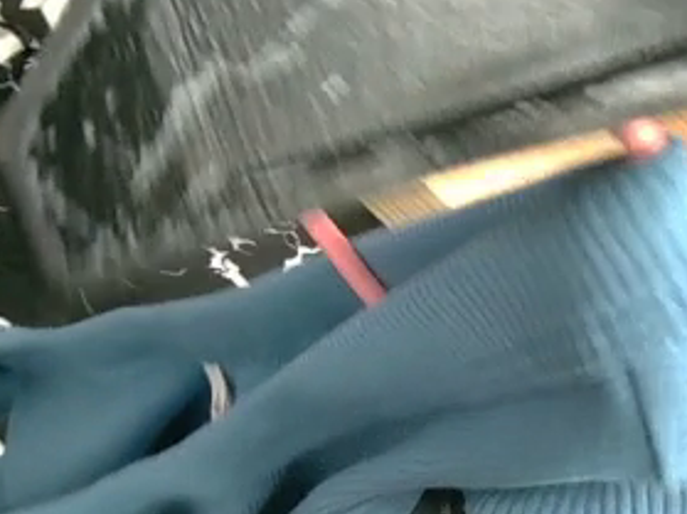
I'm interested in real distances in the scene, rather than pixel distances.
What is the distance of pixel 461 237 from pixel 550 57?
0.047 meters

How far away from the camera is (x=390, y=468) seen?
136mm

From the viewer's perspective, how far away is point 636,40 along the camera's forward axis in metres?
0.080

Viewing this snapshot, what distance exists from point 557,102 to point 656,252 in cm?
2.5

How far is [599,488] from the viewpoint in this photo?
112mm

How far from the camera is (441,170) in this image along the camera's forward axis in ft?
0.255

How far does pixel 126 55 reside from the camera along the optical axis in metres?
0.069

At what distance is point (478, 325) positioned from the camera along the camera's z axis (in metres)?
0.114

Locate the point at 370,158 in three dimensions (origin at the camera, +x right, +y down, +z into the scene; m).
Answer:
(0.002, -0.007, 0.075)

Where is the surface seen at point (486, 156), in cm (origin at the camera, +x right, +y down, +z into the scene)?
(1.2, -0.8, 7.9)

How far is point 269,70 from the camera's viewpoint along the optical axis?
0.234 feet

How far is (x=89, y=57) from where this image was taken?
0.228 ft

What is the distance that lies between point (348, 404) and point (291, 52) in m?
0.075

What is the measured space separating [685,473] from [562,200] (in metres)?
0.035

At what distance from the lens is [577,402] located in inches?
4.27

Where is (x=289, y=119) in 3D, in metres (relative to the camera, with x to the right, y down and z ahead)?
(-0.004, -0.010, 0.072)

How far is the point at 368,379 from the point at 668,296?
0.049m

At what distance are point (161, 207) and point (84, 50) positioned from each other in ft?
0.037
